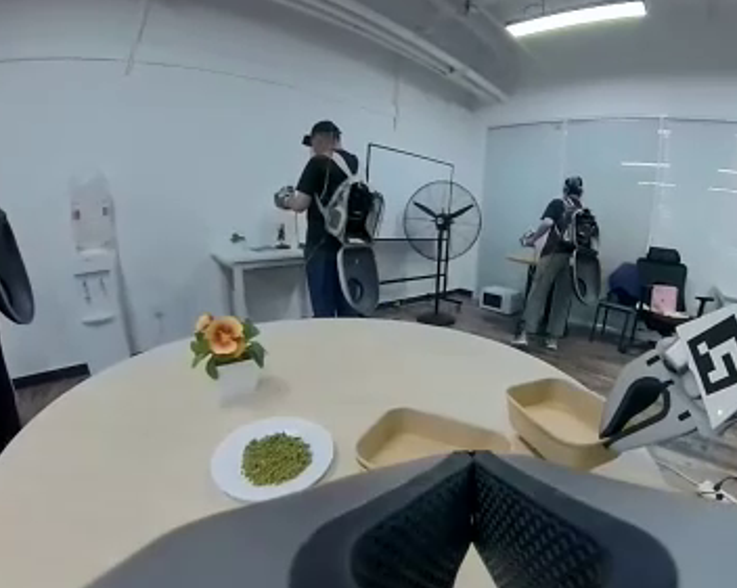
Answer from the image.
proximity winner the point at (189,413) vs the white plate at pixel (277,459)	the white plate at pixel (277,459)
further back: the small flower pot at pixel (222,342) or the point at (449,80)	the point at (449,80)
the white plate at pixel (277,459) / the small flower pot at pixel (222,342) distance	199 millimeters
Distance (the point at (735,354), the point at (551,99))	4151 millimeters
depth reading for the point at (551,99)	2982 millimeters
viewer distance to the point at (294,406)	518 millimeters
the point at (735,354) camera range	127 millimeters
